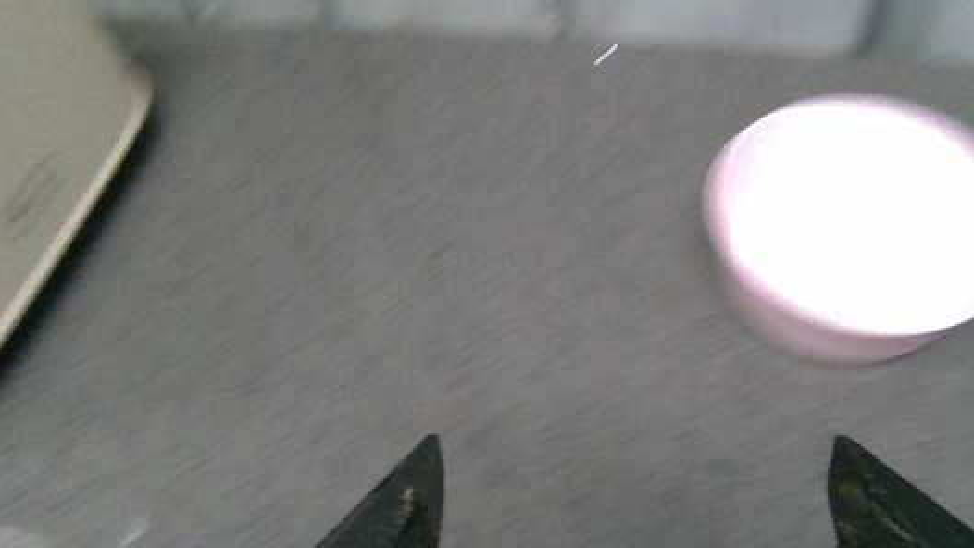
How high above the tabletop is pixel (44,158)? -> 5.3 centimeters.
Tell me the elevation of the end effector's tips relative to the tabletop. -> 17.9 centimeters.
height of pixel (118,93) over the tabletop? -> 3.8 centimeters.
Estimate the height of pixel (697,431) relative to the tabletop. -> 0.0 centimeters.
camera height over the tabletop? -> 27.7 centimeters.
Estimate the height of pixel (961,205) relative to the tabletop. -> 1.8 centimeters.
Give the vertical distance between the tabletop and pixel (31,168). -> 5.6 centimeters.
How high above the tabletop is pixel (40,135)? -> 6.0 centimeters.
